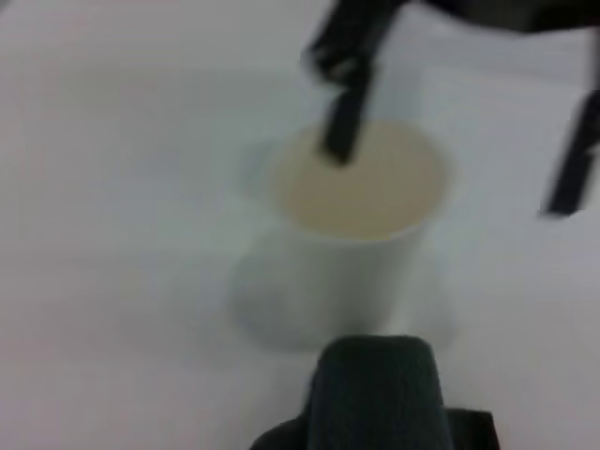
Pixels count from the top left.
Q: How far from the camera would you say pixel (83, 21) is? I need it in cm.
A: 48.4 cm
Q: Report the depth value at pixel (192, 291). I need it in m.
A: 0.280 m
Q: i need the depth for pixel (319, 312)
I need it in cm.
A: 23.6 cm
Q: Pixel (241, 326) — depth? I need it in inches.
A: 10.4 in
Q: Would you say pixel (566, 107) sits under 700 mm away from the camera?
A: Yep
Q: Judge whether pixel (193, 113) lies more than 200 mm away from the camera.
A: Yep
